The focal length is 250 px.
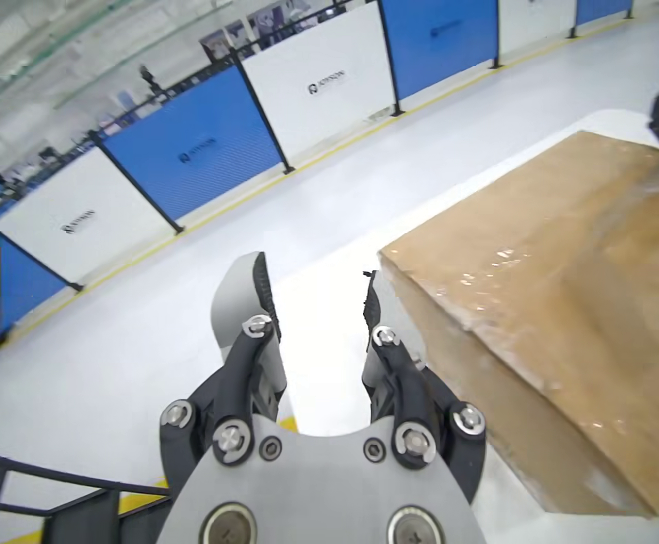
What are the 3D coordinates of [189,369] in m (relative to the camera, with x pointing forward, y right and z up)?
(1.365, -0.731, -0.516)

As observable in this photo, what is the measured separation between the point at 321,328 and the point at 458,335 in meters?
0.250

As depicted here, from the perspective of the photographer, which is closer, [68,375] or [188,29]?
[68,375]

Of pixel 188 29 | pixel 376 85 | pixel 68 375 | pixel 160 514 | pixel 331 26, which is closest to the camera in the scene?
pixel 160 514

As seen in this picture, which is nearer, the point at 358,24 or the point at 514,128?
the point at 514,128

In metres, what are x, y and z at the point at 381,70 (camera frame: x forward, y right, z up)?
(2.454, 0.644, 2.144)

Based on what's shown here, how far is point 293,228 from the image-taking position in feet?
6.407

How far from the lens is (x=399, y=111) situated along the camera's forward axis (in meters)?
2.771

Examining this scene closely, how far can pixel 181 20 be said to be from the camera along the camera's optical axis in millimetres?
3504

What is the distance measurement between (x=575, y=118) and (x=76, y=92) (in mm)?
6193

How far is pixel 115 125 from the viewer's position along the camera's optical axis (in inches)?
81.39

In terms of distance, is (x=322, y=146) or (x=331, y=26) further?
(x=322, y=146)

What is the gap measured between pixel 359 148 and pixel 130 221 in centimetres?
253.3

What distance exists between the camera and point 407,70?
2522 millimetres

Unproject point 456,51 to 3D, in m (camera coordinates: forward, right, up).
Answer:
(2.542, 1.517, 2.507)

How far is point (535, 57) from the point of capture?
8.834ft

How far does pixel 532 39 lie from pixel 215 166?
13.563 feet

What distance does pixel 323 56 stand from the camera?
7.340 feet

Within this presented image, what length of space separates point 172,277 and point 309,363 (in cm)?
215.7

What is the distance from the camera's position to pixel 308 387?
13.67 inches

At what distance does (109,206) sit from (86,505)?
260.9 centimetres

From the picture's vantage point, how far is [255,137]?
8.131 feet

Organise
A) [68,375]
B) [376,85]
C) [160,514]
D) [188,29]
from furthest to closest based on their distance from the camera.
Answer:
[188,29] → [376,85] → [68,375] → [160,514]
